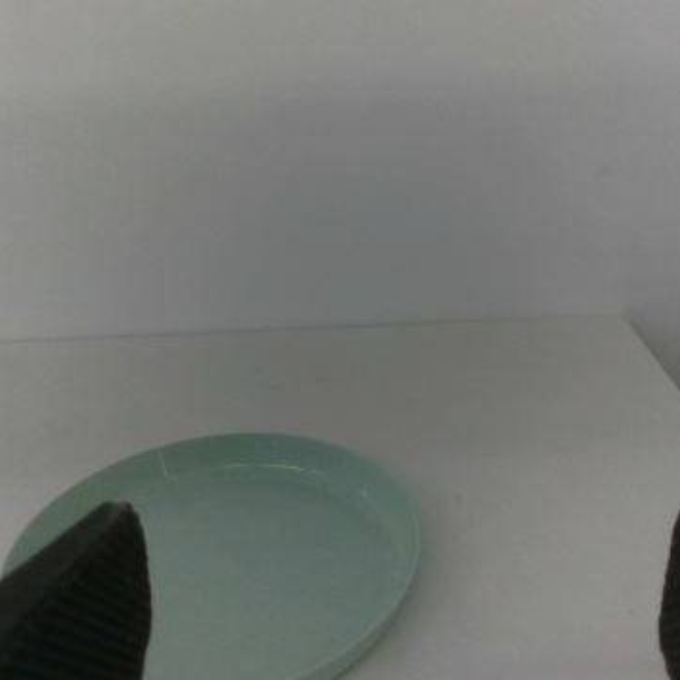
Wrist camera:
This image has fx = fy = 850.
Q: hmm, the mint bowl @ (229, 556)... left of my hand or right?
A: Left
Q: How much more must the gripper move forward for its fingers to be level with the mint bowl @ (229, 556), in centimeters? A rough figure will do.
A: 25 centimeters
